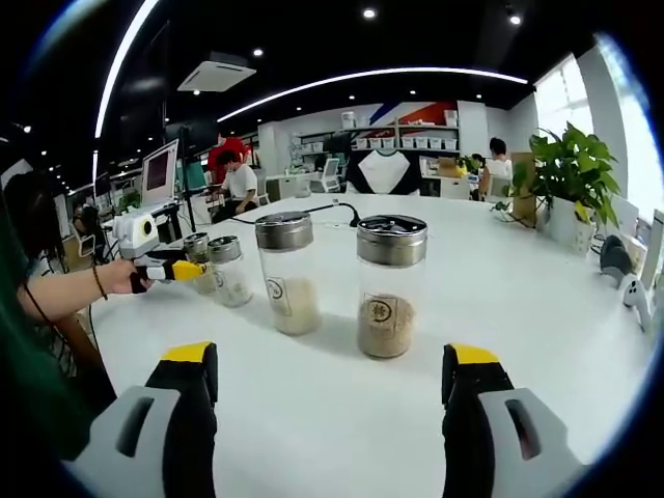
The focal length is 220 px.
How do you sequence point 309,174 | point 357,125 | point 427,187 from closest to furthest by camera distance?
point 427,187 < point 309,174 < point 357,125

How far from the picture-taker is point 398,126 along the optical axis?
421.7 centimetres

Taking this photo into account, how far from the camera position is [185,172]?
1531 mm

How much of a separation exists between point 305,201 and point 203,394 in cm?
98.7

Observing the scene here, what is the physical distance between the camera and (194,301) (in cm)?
28.1

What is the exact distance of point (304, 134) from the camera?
5.259 m

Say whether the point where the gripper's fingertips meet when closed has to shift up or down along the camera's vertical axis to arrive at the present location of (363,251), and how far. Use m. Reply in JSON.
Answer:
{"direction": "up", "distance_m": 0.053}

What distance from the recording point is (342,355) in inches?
7.51

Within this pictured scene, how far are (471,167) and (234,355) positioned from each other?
10.476ft

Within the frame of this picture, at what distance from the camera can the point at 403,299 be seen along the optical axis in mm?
154

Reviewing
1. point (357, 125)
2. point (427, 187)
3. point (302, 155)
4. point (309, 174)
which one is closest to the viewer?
point (427, 187)

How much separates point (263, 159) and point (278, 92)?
95.15 inches

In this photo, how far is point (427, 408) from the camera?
0.404 ft

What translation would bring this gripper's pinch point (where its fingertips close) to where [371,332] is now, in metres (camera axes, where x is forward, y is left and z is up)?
(0.045, -0.024, -0.015)

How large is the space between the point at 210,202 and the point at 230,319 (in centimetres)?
234.2

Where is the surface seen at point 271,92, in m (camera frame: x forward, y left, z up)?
(3.551, 1.203, 3.205)

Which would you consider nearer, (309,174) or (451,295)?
(451,295)

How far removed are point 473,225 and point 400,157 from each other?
82.0cm

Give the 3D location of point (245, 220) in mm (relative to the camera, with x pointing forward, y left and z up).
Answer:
(753, 308, 103)

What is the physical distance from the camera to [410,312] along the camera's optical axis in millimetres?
163

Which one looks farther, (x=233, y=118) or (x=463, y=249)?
(x=233, y=118)

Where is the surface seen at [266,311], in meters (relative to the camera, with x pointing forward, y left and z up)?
(0.261, 0.081, -0.080)

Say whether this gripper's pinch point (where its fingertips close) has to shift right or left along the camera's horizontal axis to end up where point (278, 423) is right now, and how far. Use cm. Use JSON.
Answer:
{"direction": "left", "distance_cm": 5.0}

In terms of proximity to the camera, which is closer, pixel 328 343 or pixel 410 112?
pixel 328 343

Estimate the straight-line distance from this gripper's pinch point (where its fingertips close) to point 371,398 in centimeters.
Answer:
6.9

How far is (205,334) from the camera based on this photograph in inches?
8.52

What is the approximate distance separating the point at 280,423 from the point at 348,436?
5.1 centimetres
